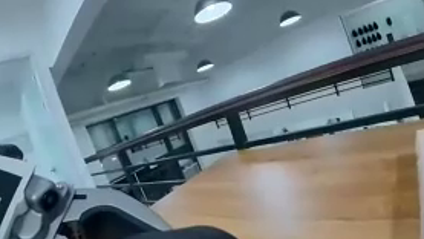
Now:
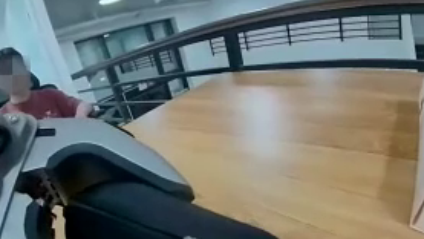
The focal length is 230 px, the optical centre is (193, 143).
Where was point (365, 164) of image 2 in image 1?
[372, 232]
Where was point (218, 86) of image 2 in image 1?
[227, 166]
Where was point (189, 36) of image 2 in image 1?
[195, 118]
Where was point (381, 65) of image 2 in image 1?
[379, 119]
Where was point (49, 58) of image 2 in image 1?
[63, 143]
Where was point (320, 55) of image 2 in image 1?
[320, 120]
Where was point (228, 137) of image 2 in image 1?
[242, 221]
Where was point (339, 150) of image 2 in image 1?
[347, 222]
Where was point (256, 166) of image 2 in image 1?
out of view
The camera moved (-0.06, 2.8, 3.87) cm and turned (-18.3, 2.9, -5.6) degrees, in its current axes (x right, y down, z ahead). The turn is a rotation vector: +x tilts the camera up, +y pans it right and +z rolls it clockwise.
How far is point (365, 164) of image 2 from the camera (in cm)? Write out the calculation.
Same point in image 1: (372, 232)
Lens distortion: too large to triangulate
Depth by eye ≈ 26.1 cm
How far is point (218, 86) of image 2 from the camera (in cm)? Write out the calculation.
Same point in image 1: (227, 166)
Lens distortion: small
Corrected for the turn = (227, 166) rotated by (18.3, -2.9, 5.6) degrees = (217, 95)
Disparity in y = 95 − 86 = 9 px, too small to triangulate
Depth by eye ≈ 77.4 cm
